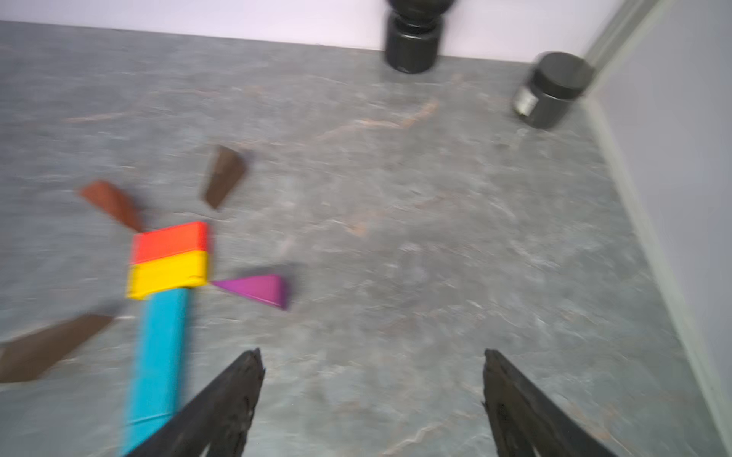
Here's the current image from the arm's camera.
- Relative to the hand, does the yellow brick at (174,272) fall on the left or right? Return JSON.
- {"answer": "left"}
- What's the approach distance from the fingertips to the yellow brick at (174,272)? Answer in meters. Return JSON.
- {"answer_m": 0.130}
